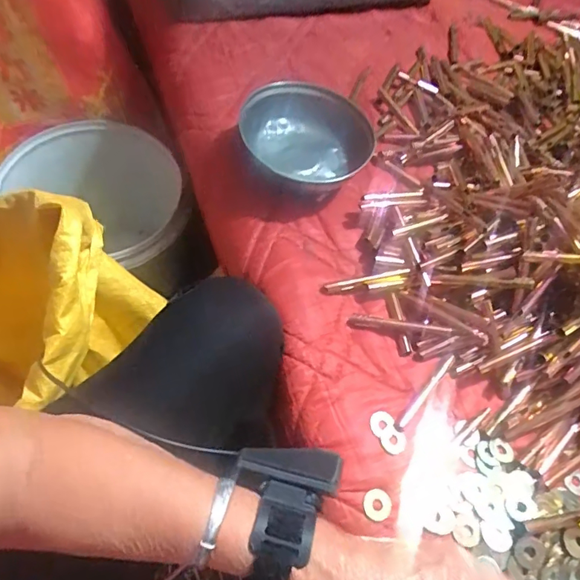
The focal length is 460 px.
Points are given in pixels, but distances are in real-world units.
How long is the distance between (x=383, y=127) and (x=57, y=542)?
1.701 ft

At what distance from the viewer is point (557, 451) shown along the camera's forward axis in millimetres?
390

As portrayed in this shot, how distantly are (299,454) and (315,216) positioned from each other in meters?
0.249

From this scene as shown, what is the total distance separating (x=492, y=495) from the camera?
0.367 meters

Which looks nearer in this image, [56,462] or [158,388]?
[56,462]

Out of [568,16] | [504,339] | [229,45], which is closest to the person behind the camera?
[504,339]

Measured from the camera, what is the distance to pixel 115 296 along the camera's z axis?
0.507 m

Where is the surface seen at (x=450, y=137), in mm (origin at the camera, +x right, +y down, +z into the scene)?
(188, -179, 542)

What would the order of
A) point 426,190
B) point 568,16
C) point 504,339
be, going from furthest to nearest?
point 568,16, point 426,190, point 504,339

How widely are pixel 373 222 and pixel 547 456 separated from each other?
0.261m

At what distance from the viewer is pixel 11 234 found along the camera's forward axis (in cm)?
48.6

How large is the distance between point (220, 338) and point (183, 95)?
36.1cm

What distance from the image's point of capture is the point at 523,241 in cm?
43.2

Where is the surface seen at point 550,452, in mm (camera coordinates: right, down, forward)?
(219, 137, 389)

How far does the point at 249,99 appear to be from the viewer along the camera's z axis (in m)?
0.490

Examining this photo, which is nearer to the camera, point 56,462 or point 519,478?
point 56,462

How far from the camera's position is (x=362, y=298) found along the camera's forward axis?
44.7 centimetres

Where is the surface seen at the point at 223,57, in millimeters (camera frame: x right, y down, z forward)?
(-89, -312, 619)

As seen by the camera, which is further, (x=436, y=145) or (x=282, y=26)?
(x=282, y=26)

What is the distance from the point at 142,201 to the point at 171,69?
276 millimetres

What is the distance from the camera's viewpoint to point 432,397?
1.339ft

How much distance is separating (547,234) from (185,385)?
0.353m

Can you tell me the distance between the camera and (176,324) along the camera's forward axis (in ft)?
1.224
